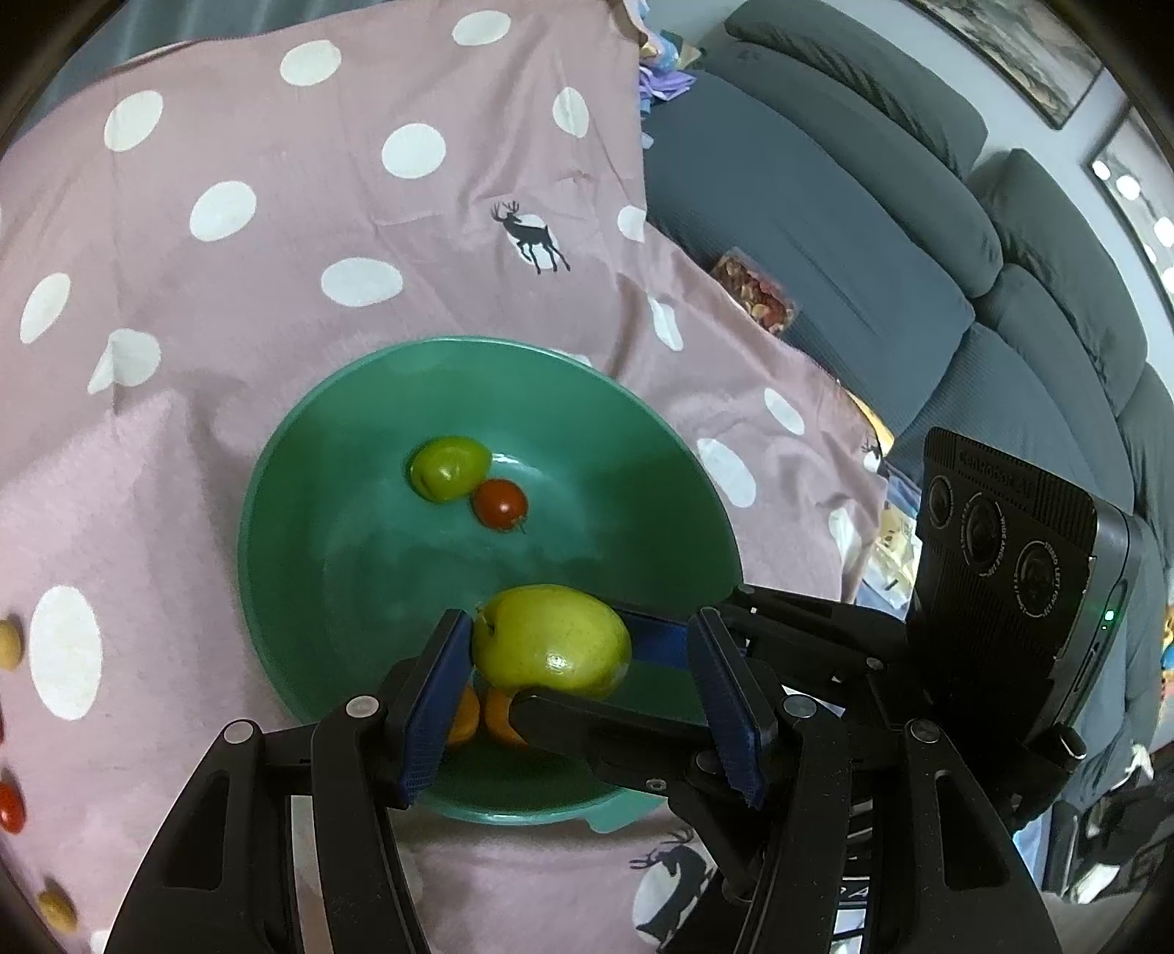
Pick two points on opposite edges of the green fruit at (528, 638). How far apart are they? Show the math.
Physical span ~ 4.3 cm
Endpoints: (472, 636), (630, 643)
Span in the image = sqrt((630 - 472)**2 + (643 - 636)**2) = 158 px
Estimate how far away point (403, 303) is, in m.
0.304
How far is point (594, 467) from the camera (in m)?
0.257
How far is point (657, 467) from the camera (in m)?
0.235
